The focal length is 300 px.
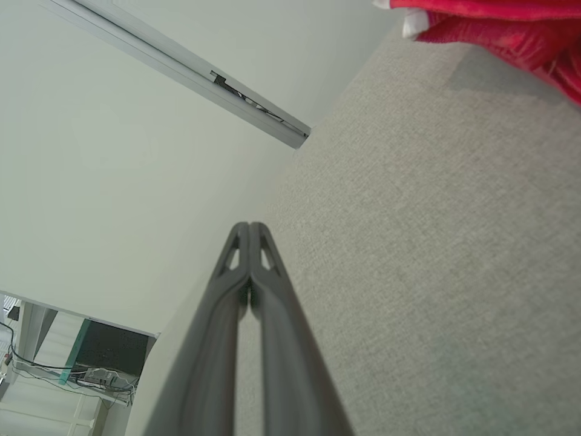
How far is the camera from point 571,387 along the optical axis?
11.7 centimetres

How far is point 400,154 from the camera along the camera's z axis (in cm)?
23.1

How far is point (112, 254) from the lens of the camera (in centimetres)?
87.4

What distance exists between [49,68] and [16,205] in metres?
0.42

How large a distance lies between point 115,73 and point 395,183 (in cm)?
61.4

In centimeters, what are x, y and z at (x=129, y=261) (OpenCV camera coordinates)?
(-51.9, 14.2, 90.3)

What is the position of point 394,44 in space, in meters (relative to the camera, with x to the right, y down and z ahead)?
(0.108, -0.181, 0.318)

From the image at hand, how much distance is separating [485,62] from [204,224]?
749mm

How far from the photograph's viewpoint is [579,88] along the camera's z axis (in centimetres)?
14.1

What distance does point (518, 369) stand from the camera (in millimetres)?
131

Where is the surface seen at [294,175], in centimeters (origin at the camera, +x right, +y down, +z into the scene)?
(0.4, -5.5, 38.3)

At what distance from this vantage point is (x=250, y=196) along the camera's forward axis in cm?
79.7

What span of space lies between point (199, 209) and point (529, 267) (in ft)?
2.48

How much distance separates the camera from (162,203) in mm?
778

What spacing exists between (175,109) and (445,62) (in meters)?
0.55

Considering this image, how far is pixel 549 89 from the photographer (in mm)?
163

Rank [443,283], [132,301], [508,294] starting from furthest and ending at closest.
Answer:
[132,301]
[443,283]
[508,294]

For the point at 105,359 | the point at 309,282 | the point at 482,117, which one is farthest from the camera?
the point at 105,359

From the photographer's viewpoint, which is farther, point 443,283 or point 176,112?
point 176,112

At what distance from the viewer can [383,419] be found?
0.17 metres

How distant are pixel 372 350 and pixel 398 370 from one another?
0.02m

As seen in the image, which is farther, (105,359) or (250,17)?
(105,359)

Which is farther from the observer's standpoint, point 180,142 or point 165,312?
point 165,312
